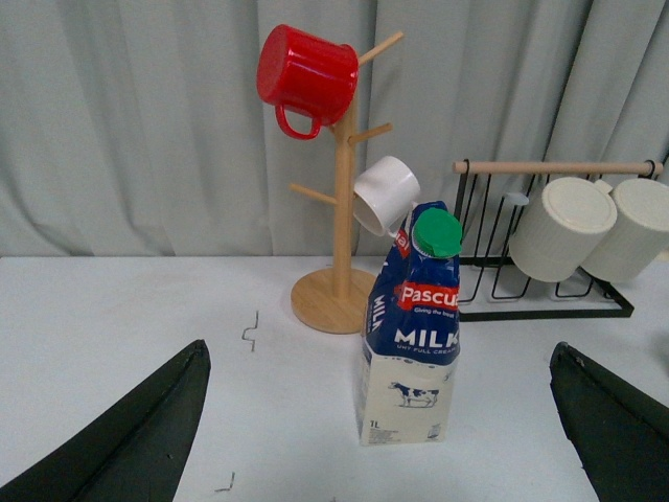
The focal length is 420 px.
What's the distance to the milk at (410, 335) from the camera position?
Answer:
28.1 cm
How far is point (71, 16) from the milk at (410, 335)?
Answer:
46.8 cm
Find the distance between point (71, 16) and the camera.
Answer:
43.0 cm
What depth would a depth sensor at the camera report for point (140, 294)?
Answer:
54.9 cm
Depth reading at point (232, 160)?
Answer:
52.1 cm
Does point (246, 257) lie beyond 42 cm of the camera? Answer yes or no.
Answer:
yes
